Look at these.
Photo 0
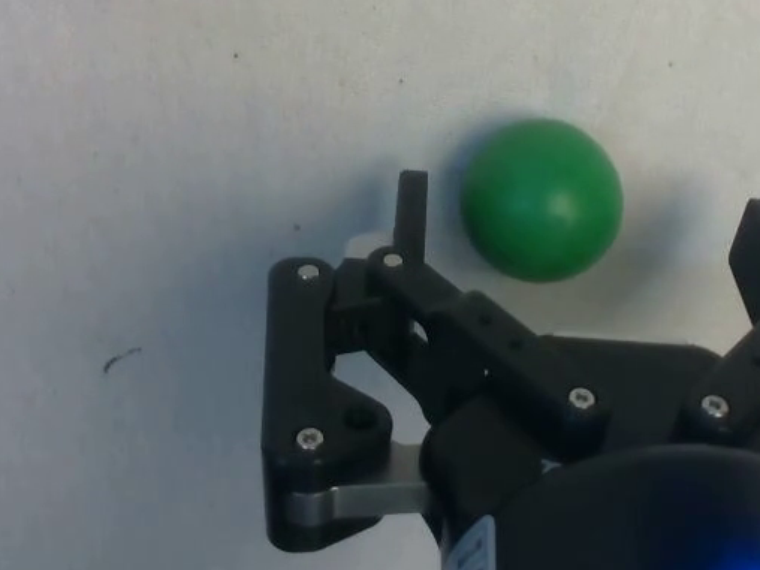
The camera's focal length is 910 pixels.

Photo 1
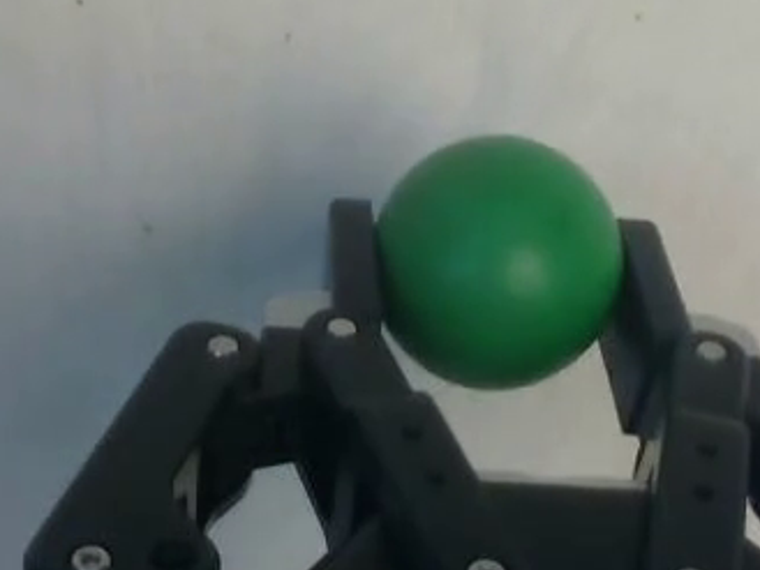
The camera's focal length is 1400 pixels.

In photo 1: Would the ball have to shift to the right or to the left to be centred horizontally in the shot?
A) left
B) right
A
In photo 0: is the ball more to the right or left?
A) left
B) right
B
